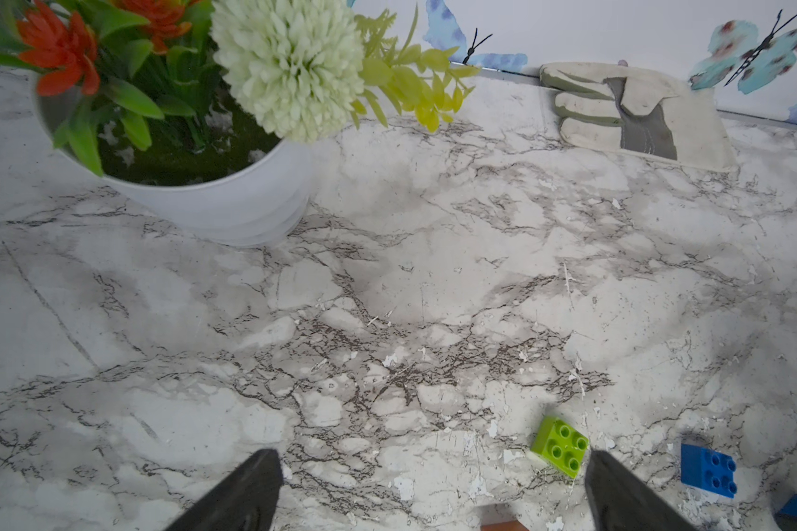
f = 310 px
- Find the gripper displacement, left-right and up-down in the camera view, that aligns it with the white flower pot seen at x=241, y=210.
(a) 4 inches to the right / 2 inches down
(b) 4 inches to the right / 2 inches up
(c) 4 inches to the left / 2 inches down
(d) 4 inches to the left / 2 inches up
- d
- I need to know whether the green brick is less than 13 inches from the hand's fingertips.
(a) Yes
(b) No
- a
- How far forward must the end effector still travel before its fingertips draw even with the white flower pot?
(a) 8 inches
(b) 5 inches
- b
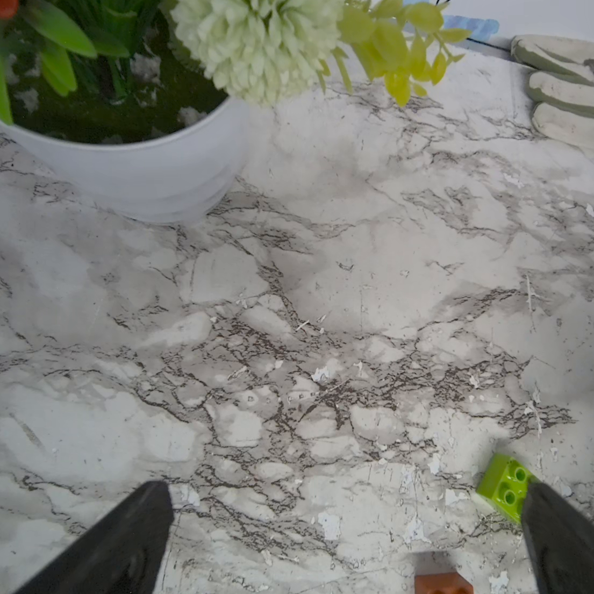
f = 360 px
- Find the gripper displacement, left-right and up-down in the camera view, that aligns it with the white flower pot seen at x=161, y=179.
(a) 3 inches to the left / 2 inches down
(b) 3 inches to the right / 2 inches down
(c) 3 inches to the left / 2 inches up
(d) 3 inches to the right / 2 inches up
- c
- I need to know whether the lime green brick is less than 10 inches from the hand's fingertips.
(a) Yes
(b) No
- a
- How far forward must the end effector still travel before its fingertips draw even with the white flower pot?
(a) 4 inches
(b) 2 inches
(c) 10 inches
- a
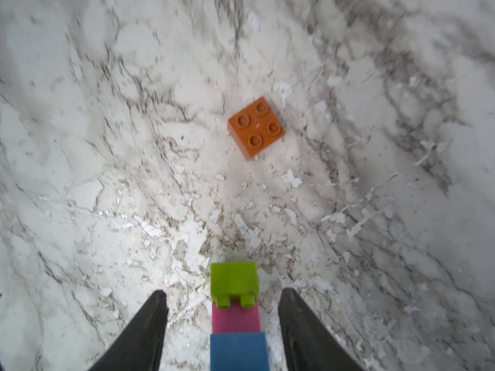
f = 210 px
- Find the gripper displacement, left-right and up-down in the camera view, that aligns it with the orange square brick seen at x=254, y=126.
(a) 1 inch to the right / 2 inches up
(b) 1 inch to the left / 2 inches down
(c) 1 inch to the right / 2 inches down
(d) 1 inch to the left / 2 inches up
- a
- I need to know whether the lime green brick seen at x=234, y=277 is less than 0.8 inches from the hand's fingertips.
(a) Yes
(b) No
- b
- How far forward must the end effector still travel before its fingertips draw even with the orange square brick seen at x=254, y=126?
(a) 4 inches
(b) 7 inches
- a
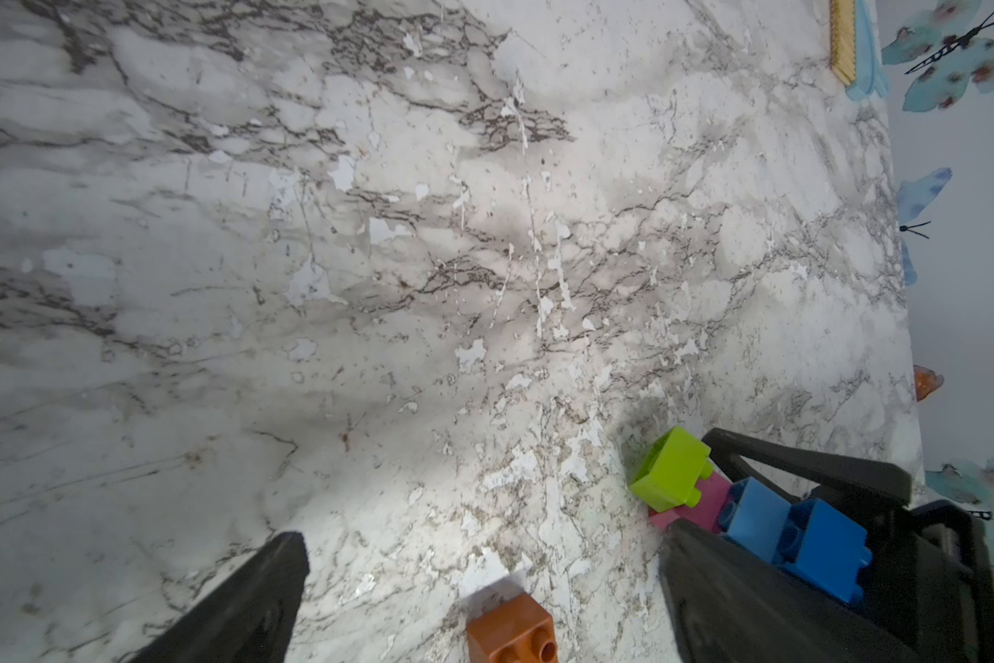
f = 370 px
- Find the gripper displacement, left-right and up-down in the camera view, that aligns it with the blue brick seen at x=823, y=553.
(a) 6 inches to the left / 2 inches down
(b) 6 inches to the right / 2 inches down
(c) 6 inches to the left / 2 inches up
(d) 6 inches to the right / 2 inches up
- b
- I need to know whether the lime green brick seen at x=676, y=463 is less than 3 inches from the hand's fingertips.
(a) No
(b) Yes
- a
